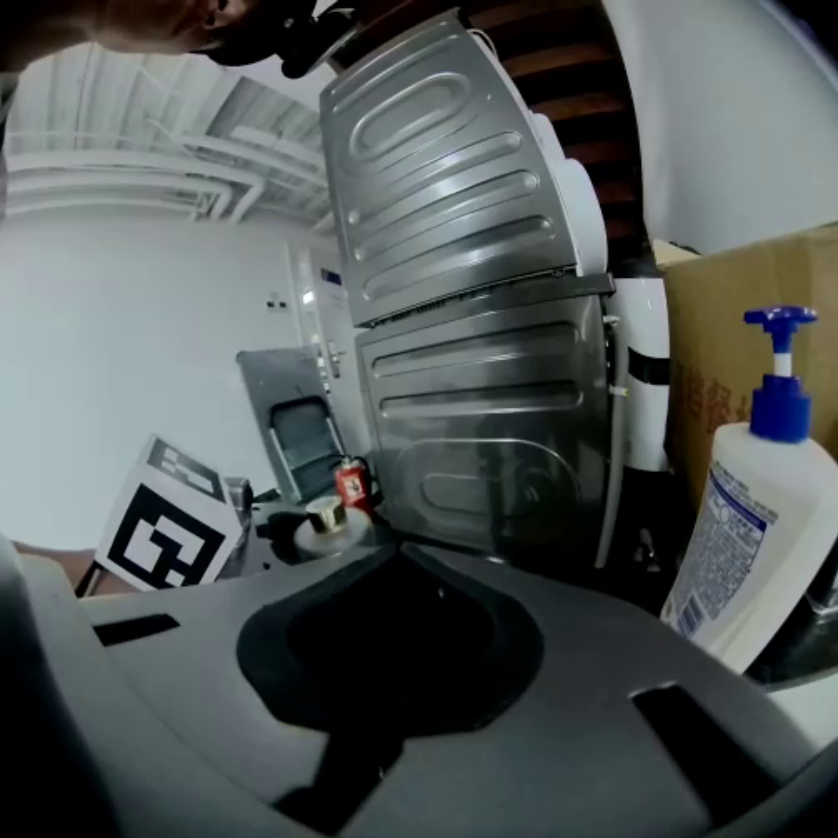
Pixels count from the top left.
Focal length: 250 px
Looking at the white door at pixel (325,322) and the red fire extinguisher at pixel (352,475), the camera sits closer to the red fire extinguisher.
